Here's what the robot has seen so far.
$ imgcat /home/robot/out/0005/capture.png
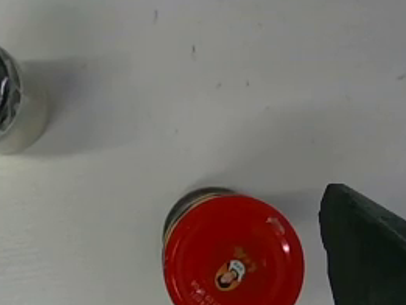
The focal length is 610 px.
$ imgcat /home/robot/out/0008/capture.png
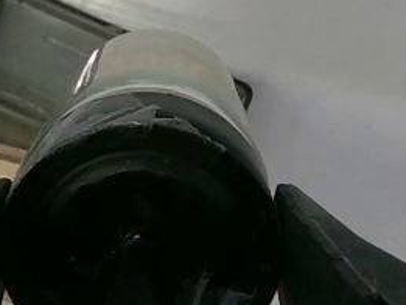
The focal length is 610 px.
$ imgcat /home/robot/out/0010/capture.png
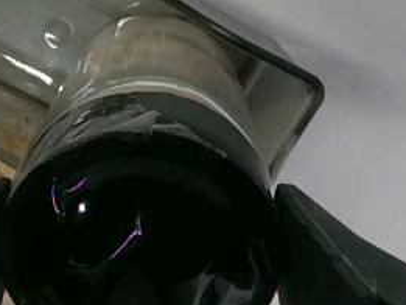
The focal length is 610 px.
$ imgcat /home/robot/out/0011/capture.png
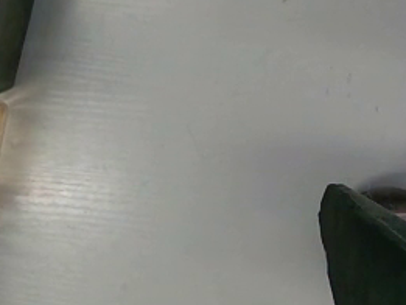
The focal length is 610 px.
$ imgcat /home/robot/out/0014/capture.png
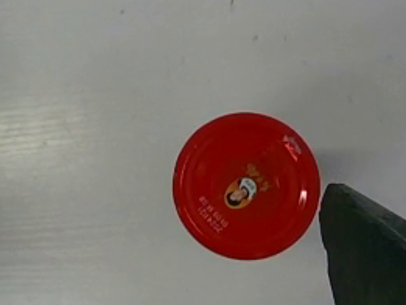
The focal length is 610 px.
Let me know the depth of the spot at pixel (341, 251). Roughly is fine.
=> 134 millimetres
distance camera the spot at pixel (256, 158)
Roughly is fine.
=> 275 millimetres
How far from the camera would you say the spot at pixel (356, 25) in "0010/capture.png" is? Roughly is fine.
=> 235 millimetres
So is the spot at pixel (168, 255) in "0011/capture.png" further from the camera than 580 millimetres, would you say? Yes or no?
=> no
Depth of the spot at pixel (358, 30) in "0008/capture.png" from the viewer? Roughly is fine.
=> 352 millimetres
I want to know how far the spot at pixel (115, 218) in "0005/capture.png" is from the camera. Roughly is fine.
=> 418 millimetres
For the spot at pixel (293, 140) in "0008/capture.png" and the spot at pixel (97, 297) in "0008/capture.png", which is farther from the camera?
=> the spot at pixel (293, 140) in "0008/capture.png"
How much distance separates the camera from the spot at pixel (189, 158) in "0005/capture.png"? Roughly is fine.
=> 422 millimetres
